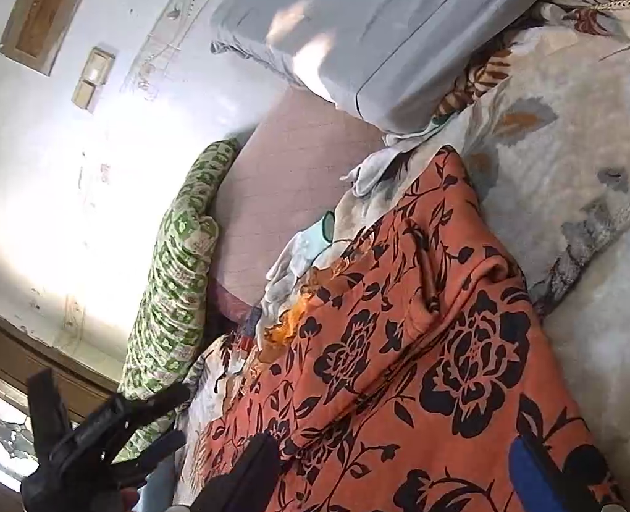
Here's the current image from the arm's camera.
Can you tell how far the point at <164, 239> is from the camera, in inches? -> about 27.0 inches
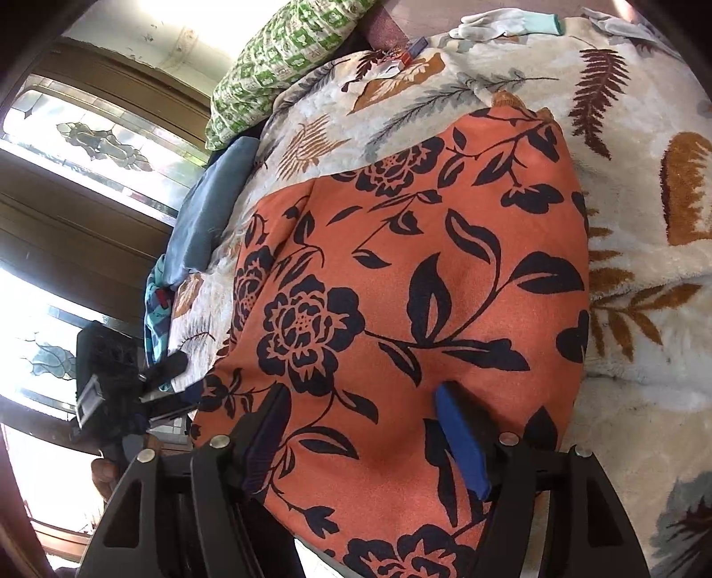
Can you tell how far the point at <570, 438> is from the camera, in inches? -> about 3.6 inches
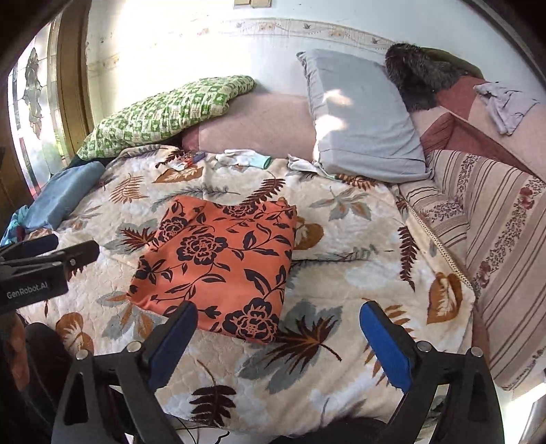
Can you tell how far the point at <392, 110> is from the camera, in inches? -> about 22.6 inches
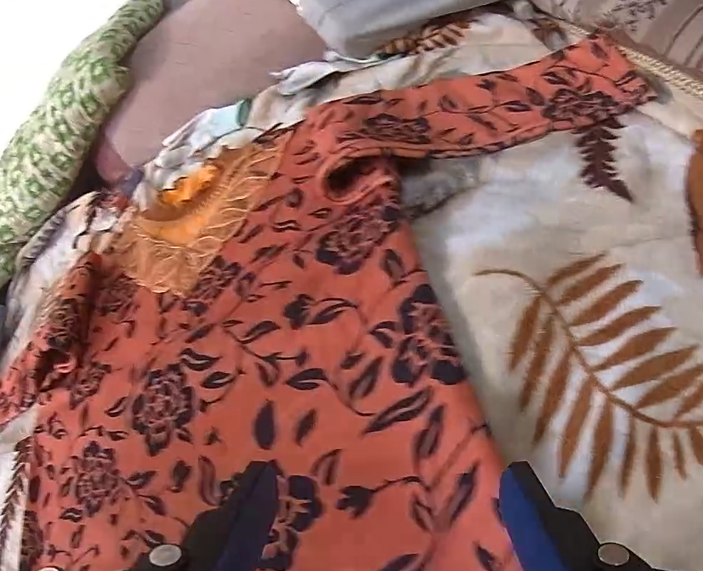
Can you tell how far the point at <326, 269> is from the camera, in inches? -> about 13.1 inches
